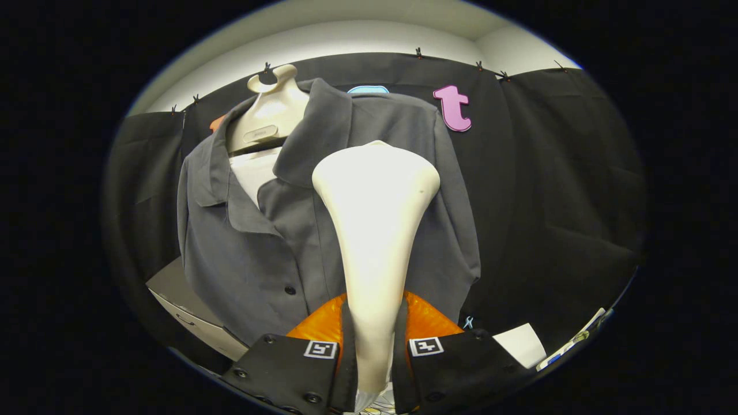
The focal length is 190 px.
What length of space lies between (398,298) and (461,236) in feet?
0.386

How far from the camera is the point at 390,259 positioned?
0.111m

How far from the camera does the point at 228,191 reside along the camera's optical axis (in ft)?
0.532

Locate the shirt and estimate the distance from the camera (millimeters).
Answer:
(259, 259), 188 millimeters

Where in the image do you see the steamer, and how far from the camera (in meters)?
(375, 231), 0.113 meters

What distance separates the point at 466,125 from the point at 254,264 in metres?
1.026

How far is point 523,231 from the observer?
2.716 ft

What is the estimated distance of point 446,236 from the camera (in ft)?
0.617

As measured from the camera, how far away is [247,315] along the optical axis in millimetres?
184

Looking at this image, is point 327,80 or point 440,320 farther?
point 327,80

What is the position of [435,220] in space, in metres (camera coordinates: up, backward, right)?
(-0.012, -0.189, 0.065)

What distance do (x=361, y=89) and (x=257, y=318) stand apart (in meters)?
0.987

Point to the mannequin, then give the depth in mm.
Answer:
(274,112), 171 mm

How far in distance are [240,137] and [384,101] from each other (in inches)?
7.24

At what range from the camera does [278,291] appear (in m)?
0.195

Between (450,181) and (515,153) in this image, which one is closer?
(450,181)

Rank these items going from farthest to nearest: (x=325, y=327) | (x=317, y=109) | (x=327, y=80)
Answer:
(x=327, y=80) > (x=317, y=109) > (x=325, y=327)

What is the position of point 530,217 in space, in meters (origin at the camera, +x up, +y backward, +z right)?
(-0.044, -0.782, 0.898)

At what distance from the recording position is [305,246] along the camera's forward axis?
187 mm

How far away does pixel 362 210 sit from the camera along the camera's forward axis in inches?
4.58
